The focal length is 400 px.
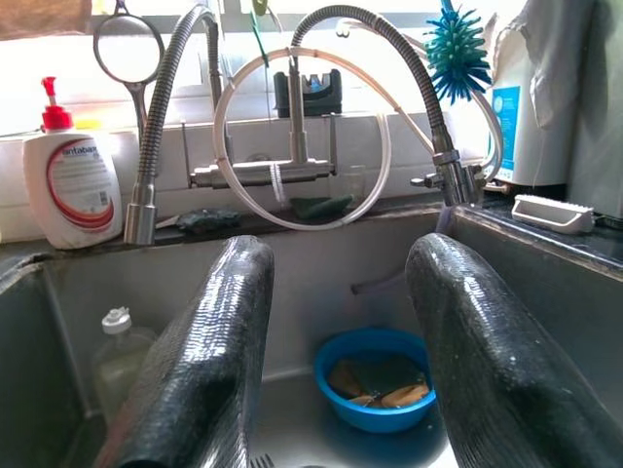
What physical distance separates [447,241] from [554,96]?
16.80 inches

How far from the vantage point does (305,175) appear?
0.494 metres

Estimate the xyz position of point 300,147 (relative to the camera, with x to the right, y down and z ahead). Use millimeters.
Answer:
(-17, -107, 491)

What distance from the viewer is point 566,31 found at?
0.411 meters

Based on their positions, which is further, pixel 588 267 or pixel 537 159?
pixel 537 159

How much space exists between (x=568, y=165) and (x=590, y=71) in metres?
0.100

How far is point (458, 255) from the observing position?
0.281 ft

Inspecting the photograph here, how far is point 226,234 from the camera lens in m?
0.475

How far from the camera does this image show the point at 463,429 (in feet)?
0.229

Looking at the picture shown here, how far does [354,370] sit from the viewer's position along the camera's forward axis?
20.22 inches

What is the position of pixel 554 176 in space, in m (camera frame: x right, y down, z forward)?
(0.286, -0.066, 0.457)

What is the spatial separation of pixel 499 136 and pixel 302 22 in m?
0.257

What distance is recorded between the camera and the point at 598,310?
0.324 m

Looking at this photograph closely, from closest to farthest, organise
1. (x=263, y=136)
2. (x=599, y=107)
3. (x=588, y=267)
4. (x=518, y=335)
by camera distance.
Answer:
1. (x=518, y=335)
2. (x=588, y=267)
3. (x=599, y=107)
4. (x=263, y=136)

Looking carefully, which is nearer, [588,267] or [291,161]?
[588,267]

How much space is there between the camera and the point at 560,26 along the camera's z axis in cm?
41.2

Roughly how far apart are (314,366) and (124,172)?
0.345 meters

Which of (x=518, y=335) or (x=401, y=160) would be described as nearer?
(x=518, y=335)

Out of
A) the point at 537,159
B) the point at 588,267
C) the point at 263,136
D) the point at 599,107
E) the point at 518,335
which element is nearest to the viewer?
the point at 518,335

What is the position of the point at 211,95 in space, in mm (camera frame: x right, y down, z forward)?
(-122, -164, 461)

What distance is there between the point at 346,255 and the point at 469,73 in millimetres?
261

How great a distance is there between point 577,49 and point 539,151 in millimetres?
111

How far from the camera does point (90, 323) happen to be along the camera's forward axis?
465mm
